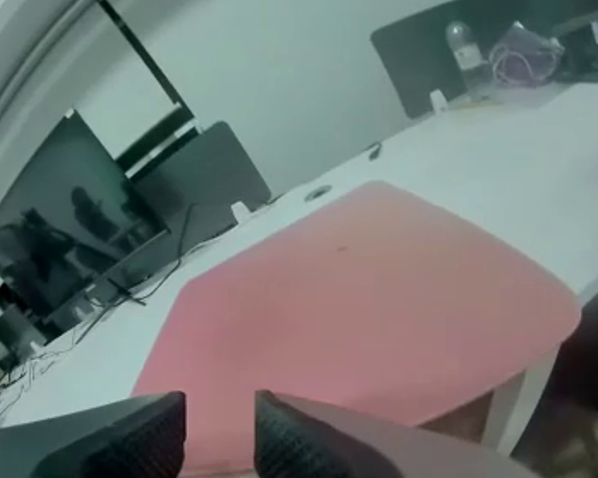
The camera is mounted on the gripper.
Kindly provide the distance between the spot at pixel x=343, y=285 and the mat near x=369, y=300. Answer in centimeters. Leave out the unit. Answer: 4.2
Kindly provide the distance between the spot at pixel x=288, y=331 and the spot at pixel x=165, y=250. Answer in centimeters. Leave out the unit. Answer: 57.4
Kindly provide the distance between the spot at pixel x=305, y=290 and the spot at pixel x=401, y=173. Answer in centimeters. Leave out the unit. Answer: 30.5
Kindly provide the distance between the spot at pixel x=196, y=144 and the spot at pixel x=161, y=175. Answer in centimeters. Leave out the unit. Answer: 12.3
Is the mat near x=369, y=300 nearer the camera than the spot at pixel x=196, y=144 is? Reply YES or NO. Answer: YES
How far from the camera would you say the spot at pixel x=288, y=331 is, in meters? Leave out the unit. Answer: 0.259
